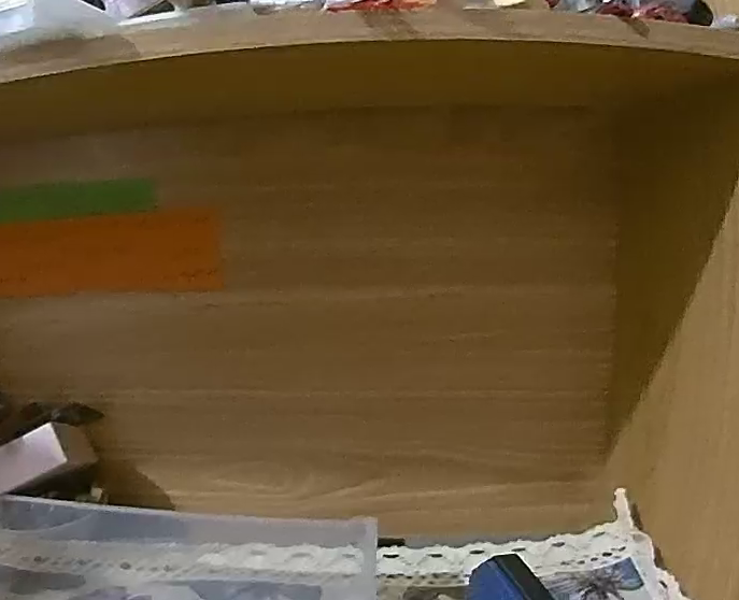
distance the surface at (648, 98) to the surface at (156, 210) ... 36.8 cm
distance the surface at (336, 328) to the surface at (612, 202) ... 24.7 cm
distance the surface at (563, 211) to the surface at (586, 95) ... 11.6 cm
